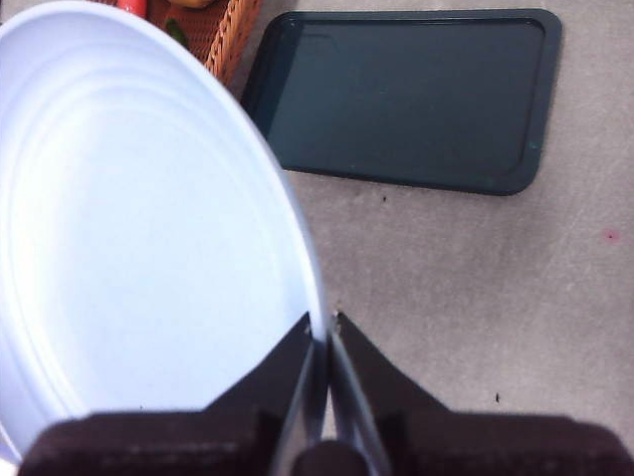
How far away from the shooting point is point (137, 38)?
0.435ft

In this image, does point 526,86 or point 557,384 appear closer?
point 557,384

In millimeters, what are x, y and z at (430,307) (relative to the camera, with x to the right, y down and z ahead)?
(83, 51, 330)

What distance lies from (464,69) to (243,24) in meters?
0.20

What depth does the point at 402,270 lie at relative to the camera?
1.131 feet

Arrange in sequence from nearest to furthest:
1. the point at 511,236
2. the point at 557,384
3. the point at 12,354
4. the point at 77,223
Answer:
the point at 77,223
the point at 12,354
the point at 557,384
the point at 511,236

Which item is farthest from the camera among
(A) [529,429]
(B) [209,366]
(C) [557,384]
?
(C) [557,384]

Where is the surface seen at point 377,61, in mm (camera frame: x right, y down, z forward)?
(54, -159, 408)

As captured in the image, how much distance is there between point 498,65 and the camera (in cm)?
36.9

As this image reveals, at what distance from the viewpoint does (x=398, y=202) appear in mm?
363

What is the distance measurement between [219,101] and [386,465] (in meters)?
0.09

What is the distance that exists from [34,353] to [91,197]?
0.270 feet

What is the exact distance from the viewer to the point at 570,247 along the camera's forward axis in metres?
0.31

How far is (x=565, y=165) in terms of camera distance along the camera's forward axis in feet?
1.08

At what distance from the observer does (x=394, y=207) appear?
0.36 m

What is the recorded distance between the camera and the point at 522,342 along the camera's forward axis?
11.96 inches

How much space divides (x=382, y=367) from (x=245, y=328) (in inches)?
2.69

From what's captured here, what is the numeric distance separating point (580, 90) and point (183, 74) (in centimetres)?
32.4

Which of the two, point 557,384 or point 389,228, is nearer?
point 557,384

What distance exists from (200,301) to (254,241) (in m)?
0.04

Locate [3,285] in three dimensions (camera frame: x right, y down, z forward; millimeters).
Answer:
(-140, 21, 205)

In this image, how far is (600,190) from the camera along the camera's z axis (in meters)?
0.32

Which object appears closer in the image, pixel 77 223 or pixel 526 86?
pixel 77 223
